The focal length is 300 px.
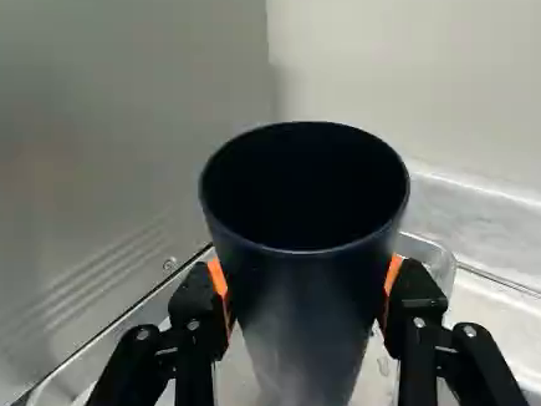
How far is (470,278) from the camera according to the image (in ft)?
1.004

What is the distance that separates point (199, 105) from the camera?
0.257 metres

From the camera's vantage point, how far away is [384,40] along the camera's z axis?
11.72 inches

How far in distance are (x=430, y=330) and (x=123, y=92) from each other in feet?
0.740

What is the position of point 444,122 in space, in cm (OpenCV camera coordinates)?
(18.9, -8.7, 30.0)

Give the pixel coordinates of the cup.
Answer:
[307, 270]

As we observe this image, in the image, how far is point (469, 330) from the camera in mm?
112

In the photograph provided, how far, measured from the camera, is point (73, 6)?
172mm

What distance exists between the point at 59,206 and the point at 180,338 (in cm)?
13.6

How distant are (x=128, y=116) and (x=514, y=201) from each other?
0.354 m

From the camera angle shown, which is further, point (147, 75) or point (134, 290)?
point (134, 290)

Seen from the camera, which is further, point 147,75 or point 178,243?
point 178,243

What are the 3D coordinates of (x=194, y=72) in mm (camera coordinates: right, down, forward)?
(-61, -105, 244)

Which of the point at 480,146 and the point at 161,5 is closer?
the point at 161,5

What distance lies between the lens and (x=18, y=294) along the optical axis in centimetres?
20.0

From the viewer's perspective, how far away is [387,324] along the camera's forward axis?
12.9cm

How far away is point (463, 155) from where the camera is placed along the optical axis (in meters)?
0.304

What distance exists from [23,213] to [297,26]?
322mm

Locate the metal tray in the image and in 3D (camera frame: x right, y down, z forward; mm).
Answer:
(429,244), at (177, 46, 314)
